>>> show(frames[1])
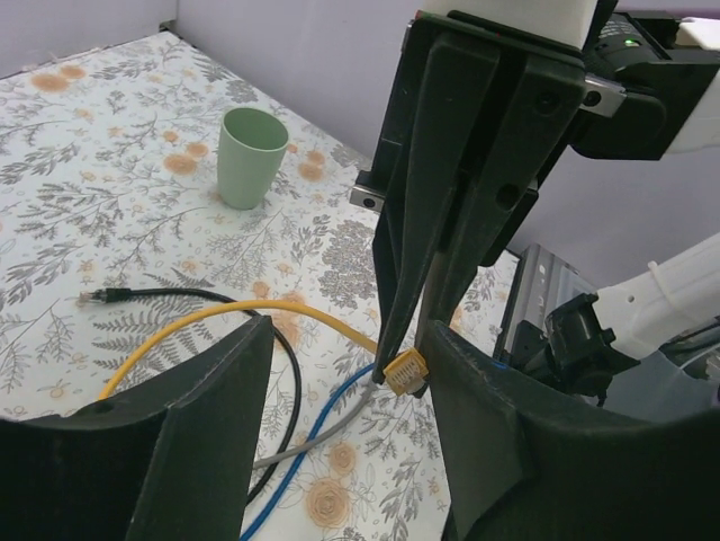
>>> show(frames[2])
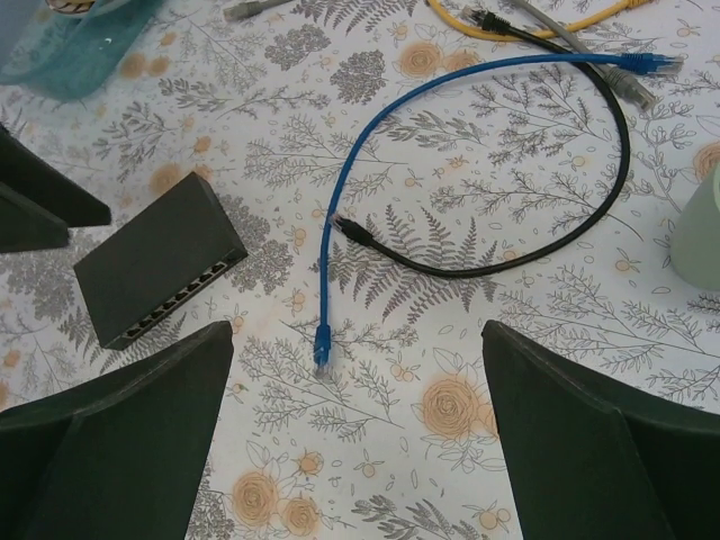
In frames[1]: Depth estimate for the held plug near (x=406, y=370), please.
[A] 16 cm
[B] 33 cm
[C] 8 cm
A
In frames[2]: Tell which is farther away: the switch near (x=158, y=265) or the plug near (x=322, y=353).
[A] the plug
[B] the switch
B
